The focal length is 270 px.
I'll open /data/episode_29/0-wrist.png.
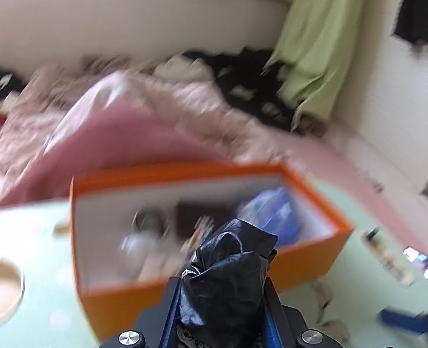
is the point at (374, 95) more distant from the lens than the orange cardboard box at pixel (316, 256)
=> yes
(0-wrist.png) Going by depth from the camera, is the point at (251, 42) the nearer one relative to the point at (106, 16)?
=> no
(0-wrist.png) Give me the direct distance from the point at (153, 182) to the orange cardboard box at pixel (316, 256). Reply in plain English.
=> Around 171 mm, point to point.
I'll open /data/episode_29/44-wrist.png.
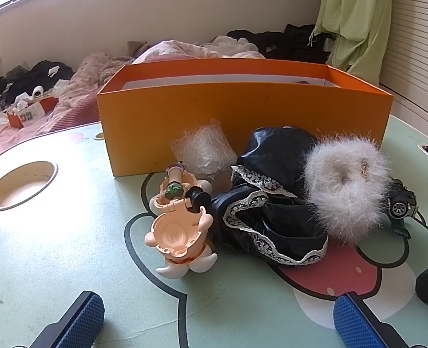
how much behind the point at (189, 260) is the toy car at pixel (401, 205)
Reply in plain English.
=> Just about 21 mm.
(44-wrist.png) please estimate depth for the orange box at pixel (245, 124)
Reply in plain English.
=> Roughly 194 mm from the viewpoint.
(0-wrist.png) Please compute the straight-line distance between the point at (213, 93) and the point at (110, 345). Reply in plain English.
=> I'd say 810 mm.
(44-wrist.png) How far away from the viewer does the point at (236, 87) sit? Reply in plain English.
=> Estimated at 178 mm.
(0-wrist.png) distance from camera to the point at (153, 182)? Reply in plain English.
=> It's about 271 mm away.
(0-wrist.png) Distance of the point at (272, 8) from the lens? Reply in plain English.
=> Depth: 1240 mm.
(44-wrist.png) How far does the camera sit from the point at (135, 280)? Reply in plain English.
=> It's about 121 mm away.
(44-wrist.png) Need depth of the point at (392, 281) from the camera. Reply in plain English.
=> 114 mm.
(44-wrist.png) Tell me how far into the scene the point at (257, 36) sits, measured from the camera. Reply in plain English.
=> It's roughly 1211 mm from the lens.
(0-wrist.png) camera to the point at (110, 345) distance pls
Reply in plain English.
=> I'd estimate 64 mm.
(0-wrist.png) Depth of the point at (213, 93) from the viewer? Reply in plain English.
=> Close to 818 mm.
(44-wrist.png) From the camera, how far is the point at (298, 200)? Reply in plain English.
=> 127 mm from the camera.
